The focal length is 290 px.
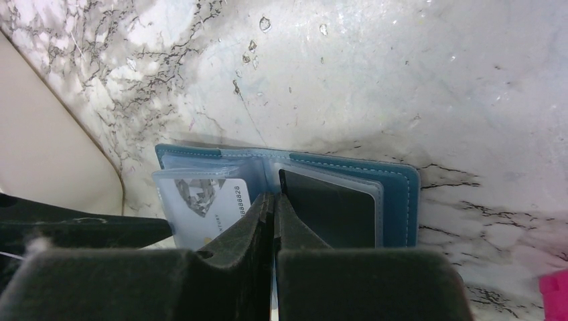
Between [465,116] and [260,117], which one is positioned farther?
[260,117]

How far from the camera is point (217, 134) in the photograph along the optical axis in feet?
0.551

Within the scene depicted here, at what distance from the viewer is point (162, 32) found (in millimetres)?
164

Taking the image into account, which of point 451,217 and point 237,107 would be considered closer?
point 451,217

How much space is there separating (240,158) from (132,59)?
112 millimetres

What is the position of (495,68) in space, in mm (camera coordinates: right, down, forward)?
(60, -27, 82)

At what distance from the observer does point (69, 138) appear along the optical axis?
274 mm

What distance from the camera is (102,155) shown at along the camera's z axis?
10.96 inches

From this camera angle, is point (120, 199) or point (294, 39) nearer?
point (294, 39)

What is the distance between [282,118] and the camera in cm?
13.5

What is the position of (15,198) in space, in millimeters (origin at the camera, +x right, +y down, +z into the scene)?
(-139, 19, 148)

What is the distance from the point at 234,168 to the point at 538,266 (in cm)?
12.4

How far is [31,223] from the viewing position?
14.1 cm

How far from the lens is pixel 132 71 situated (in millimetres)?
198

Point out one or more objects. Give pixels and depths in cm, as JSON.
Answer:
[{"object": "white card", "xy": [201, 201], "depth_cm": 16.0}, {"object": "dark card", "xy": [328, 206], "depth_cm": 12.9}]

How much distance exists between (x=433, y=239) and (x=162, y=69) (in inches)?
6.74

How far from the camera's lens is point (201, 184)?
155 mm

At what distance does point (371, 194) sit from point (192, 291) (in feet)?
0.295
